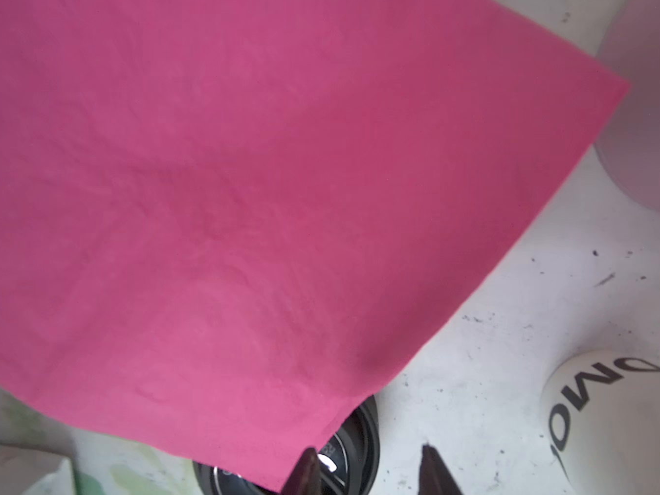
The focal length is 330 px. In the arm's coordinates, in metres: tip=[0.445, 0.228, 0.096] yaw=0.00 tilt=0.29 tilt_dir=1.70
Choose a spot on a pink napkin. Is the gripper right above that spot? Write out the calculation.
Pink napkin: at (229, 169)
Going straight down, the gripper lands at: (377, 344)
Error right in the image ~ -0.058 m
Error up in the image ~ 0.081 m
Image right, in the arm's axes = (cos(yaw), sin(yaw)) = (cos(0.00), sin(0.00)) = (1.000, 0.000)
Image up, in the arm's axes = (-sin(yaw), cos(yaw)) = (0.000, 1.000)
Move = error right * image right + error up * image up = -0.058 * (1.000, 0.000) + 0.081 * (0.000, 1.000) = (-0.058, 0.081) m
Target = tip + move = (0.445, 0.228) + (-0.058, 0.081) = (0.387, 0.309) m
Length of the move = sqrt((-0.058)**2 + 0.081**2) = 0.100 m
Lined up (within 0.02 m)? 0.100 >= 0.02, so no
